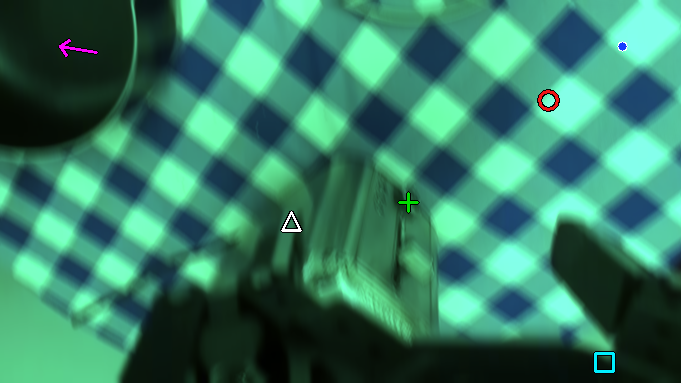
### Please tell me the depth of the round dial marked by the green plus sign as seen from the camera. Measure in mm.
433 mm

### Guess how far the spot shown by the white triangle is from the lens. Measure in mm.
150 mm

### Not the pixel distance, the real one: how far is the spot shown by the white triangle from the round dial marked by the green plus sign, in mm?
295 mm

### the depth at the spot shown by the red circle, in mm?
425 mm

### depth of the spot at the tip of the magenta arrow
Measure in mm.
457 mm

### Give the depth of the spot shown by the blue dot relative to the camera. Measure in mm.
398 mm

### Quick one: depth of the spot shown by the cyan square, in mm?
90 mm

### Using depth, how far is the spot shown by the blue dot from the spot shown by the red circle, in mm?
73 mm

